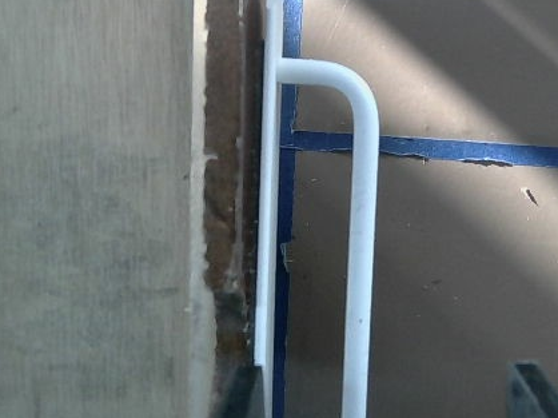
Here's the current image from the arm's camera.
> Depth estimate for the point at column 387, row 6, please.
30.3 centimeters or so.
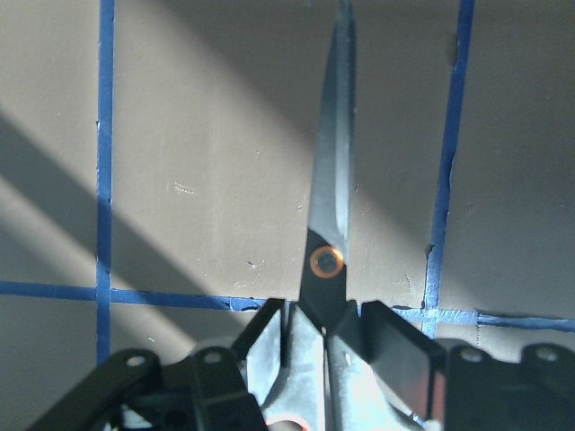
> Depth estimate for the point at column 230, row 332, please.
30.6 centimeters or so.
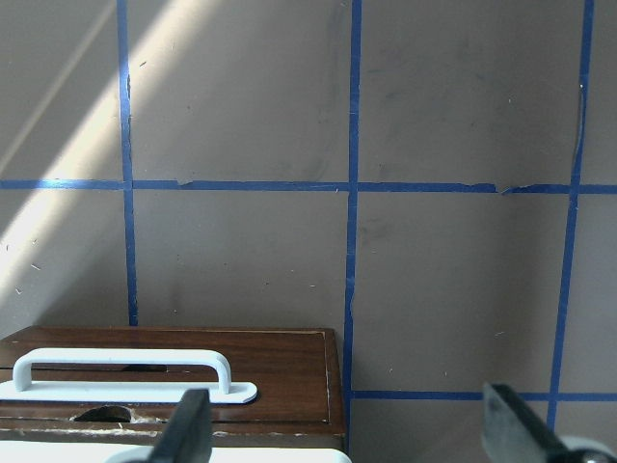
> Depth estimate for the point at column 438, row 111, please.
46.8 centimeters or so.
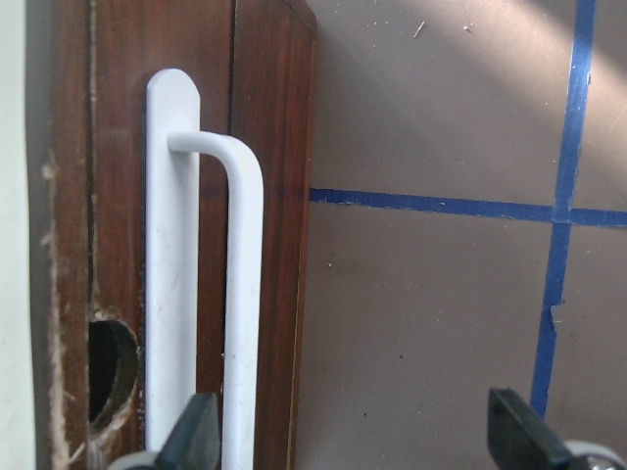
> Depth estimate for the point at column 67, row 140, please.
12.4 centimeters or so.
